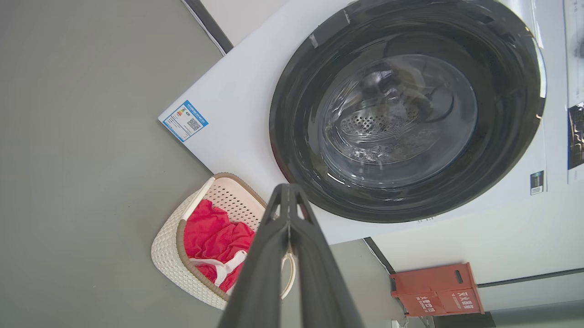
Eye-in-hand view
From where the camera stands, is point x=421, y=56 or point x=395, y=125 closer?
[A] point x=421, y=56
[B] point x=395, y=125

A

Tell me the distance between point x=177, y=113 and point x=98, y=61.
[A] 9 cm
[B] 20 cm
[C] 14 cm
[D] 6 cm

B

Could you estimate how far point x=98, y=61 is from the camera?
[A] 51 cm
[B] 111 cm

A

Please tell me whether point x=400, y=190 or point x=403, y=83 is farther from the camera.
[A] point x=403, y=83
[B] point x=400, y=190

B

Does point x=177, y=113 fall at a range of less than 30 cm from the camera?
[A] No
[B] Yes

A

